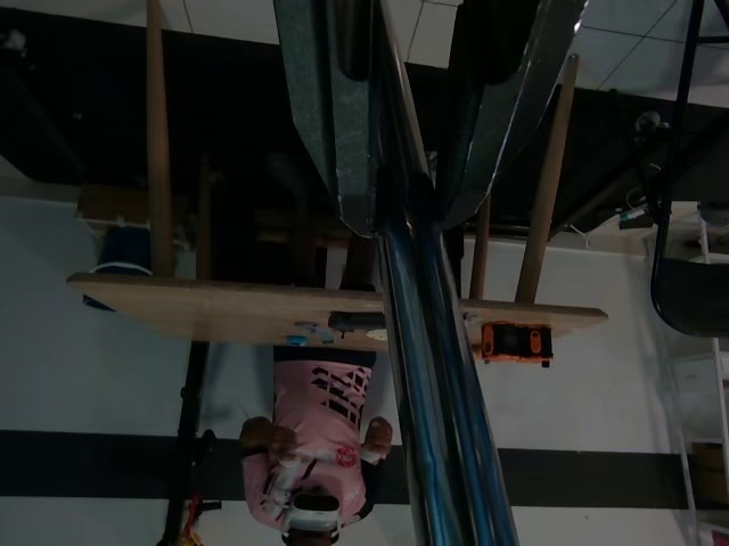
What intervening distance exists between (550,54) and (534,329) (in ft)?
3.123

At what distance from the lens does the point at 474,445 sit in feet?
0.258

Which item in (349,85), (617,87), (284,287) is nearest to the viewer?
(349,85)

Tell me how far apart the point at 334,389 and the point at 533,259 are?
0.670 metres

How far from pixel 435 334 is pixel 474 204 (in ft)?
0.104

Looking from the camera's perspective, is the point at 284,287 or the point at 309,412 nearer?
the point at 284,287

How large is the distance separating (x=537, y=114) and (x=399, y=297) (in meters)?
0.042

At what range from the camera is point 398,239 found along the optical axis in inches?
3.78

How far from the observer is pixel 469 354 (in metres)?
0.089

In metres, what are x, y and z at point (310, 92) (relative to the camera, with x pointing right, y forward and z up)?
(-0.008, 0.066, 0.027)

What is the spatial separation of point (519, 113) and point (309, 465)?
1.330 m

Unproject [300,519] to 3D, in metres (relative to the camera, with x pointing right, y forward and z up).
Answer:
(-0.176, 1.213, -0.652)

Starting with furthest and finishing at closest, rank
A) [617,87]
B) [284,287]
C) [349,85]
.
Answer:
1. [617,87]
2. [284,287]
3. [349,85]

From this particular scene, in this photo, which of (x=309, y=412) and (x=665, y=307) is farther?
(x=309, y=412)

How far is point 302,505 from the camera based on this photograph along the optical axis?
3.981 feet

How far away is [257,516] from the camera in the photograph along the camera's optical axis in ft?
4.129

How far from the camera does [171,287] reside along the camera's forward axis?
0.830 m

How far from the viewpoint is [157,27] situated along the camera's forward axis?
0.926m

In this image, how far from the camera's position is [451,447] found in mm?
78

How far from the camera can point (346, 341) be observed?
123.1cm

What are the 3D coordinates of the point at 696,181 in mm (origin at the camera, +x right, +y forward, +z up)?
(696, 941, 203)

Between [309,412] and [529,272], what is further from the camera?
[309,412]

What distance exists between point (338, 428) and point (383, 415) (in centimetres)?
38.4
